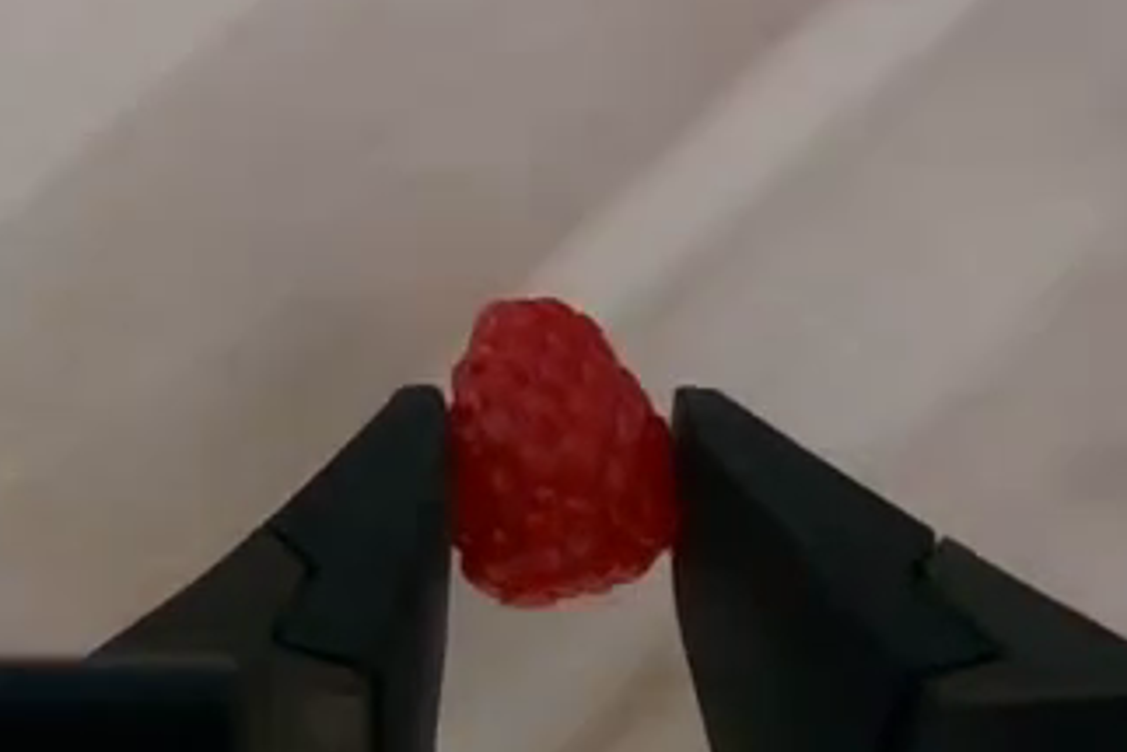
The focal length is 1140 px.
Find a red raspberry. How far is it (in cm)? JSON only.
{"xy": [561, 442], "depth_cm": 9.6}
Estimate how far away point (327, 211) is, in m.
0.126
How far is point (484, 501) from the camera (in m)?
0.097
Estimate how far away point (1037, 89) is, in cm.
13.4
